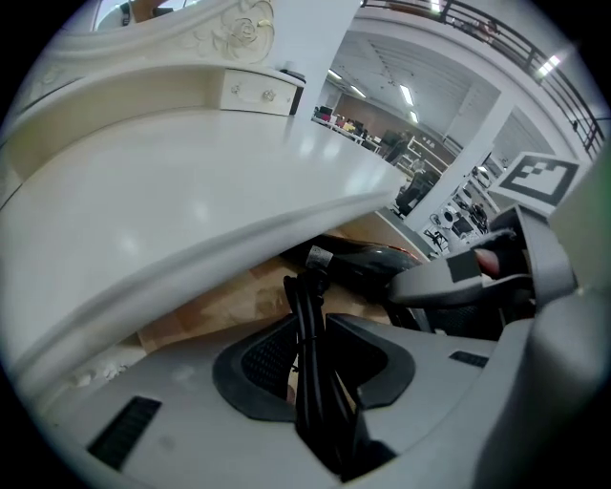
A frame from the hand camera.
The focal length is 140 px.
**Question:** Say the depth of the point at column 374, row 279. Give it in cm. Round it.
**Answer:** 14 cm

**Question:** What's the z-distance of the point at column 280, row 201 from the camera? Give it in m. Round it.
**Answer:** 0.06 m

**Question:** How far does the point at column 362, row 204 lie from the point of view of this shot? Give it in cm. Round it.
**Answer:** 11 cm

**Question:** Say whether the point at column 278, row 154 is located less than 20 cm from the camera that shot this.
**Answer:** yes

